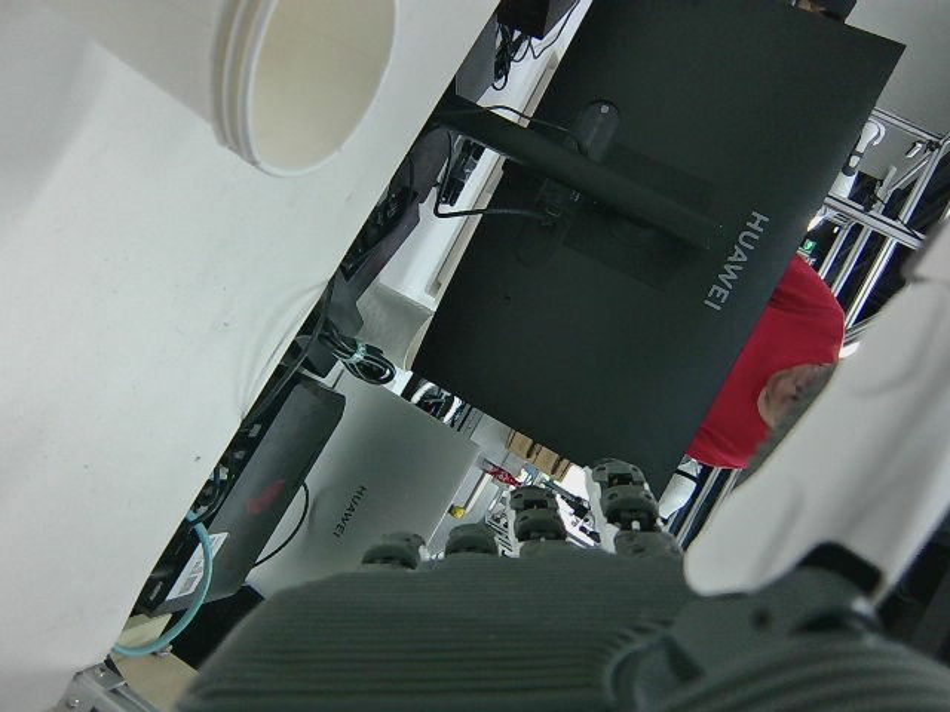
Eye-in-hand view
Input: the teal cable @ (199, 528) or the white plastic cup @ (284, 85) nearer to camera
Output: the white plastic cup
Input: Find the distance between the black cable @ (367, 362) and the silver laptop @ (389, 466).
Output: 0.186 m
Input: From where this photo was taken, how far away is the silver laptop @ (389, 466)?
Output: 0.860 m
